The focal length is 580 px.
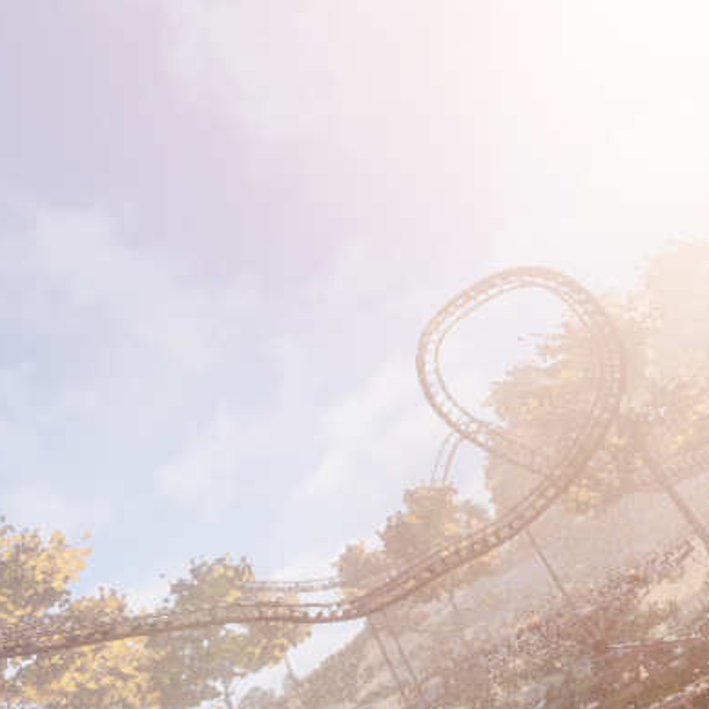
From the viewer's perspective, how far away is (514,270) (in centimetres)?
3668

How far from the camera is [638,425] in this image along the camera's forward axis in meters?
36.8

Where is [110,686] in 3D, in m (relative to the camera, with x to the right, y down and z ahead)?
(-24.96, 34.39, 57.79)

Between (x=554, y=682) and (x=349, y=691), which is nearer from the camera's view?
(x=554, y=682)

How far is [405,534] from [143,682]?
3525cm

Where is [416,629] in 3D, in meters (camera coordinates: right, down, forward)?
(7.72, 33.94, 67.44)

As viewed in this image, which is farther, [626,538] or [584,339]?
[626,538]

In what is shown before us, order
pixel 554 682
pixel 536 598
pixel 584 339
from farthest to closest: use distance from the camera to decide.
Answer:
pixel 536 598, pixel 584 339, pixel 554 682

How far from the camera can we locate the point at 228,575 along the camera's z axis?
62454 mm

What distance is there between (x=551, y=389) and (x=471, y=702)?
22.6 m

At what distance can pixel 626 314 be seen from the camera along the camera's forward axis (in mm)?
43247

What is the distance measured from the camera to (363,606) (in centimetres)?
3259

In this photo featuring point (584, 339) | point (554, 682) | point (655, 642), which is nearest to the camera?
point (655, 642)

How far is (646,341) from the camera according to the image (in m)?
42.0

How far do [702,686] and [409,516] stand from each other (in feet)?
122

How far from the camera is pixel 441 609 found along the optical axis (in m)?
72.5

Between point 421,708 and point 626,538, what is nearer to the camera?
point 421,708

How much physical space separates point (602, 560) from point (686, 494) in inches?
690

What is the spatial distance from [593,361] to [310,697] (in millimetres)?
51348

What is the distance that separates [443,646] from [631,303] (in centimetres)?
3689

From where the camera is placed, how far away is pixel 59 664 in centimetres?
5417

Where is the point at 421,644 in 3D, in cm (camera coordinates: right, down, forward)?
(759, 3233, 6084)

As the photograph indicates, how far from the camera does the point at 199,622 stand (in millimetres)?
33668
